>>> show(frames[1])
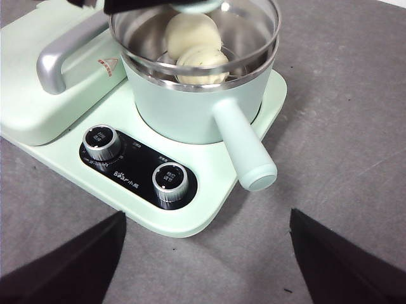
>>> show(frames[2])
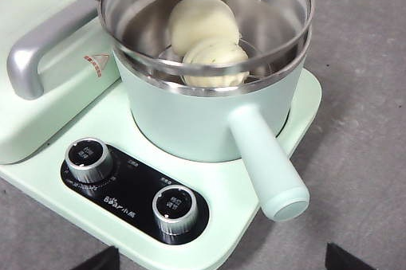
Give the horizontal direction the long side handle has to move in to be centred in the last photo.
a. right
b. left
a.
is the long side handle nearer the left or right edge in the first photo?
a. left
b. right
a.
